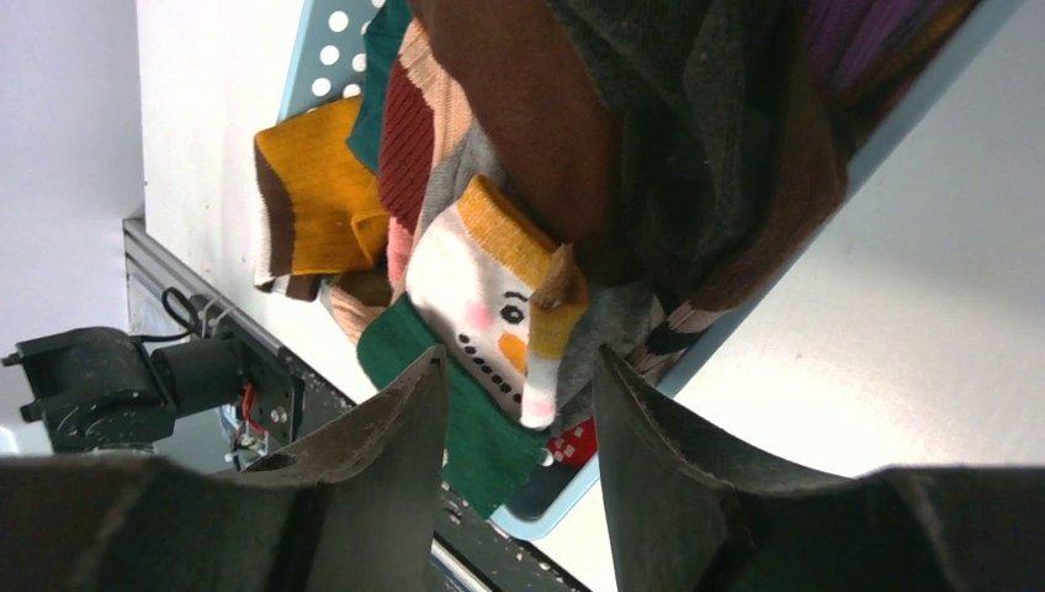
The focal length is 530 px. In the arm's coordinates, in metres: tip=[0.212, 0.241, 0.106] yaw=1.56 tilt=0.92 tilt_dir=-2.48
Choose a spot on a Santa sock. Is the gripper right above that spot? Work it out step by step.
Santa sock: at (484, 262)
Spot straight below the gripper: (527, 354)
Error right in the picture ~ -0.021 m
Error up in the picture ~ 0.024 m
Picture right, in the arm's axes = (cos(yaw), sin(yaw)) = (cos(1.56), sin(1.56)) = (0.011, 1.000)
Picture up, in the arm's axes = (-sin(yaw), cos(yaw)) = (-1.000, 0.011)
Move = error right * picture right + error up * picture up = -0.021 * (0.011, 1.000) + 0.024 * (-1.000, 0.011) = (-0.024, -0.021) m
Target = tip + move = (0.212, 0.241) + (-0.024, -0.021) = (0.188, 0.220) m
Length of the move = sqrt((-0.024)**2 + (-0.021)**2) = 0.032 m
Lined up (within 0.02 m)? 0.032 >= 0.02, so no
